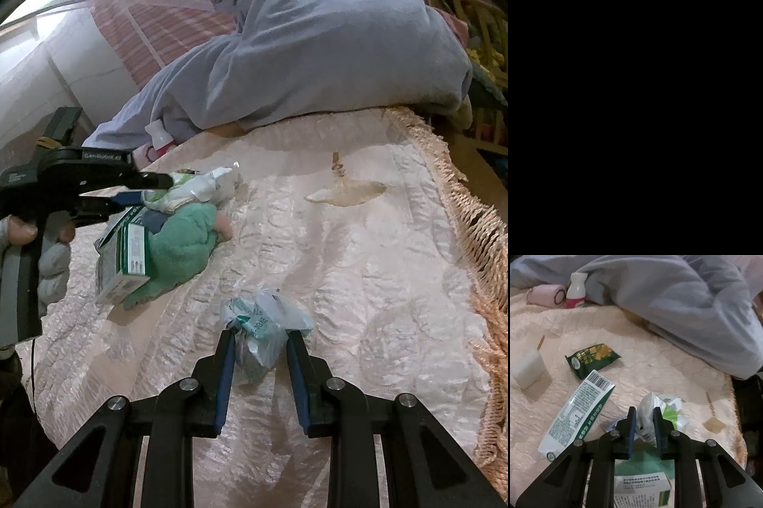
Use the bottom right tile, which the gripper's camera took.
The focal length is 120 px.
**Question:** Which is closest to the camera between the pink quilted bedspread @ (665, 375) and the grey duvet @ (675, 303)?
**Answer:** grey duvet

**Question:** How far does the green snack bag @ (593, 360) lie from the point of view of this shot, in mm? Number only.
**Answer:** 182

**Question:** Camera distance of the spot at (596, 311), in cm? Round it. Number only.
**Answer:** 21

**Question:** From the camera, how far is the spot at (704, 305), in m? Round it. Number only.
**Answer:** 0.15

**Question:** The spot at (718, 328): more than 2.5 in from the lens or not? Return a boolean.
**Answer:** True

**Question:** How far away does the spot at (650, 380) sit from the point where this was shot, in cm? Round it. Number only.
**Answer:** 22

